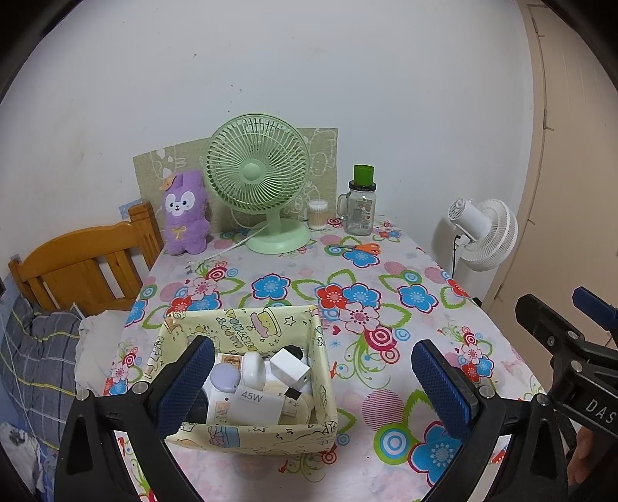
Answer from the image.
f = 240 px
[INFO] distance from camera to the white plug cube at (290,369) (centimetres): 26.4
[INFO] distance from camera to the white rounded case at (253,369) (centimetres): 26.0
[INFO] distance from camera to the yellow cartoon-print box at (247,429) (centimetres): 15.8
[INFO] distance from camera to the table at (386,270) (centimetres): 49.7
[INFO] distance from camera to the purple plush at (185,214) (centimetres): 52.6
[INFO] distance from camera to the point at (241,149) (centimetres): 38.7
